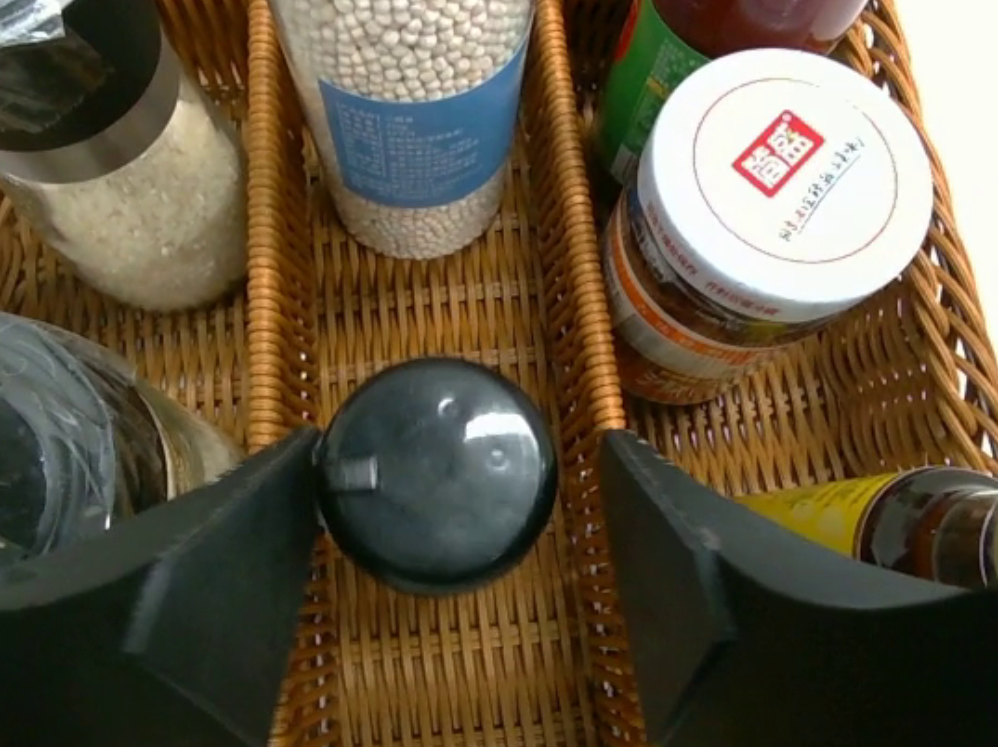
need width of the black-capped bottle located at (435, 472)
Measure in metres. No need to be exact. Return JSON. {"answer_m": 0.04}
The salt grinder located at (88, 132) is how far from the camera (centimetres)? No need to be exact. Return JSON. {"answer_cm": 14}
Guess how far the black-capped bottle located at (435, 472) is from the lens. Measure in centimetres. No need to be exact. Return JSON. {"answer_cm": 12}
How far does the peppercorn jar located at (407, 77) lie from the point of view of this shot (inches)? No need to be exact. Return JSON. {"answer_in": 6}
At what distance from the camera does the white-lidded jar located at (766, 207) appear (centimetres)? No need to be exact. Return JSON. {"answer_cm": 15}
